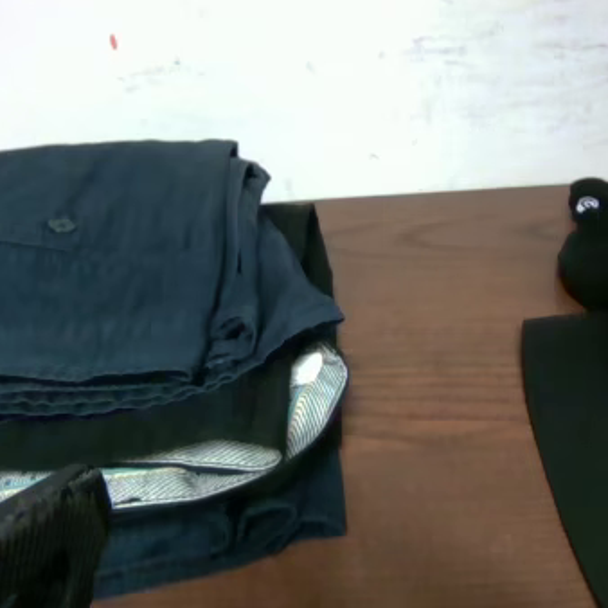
Question: The cloth located at <47, 281> right of the gripper? (Y/N)
Answer: N.

Question: How far in front of the end effector tip, along its axis, is the cloth located at <47, 281> in inches?
Answer: 7.6 inches.

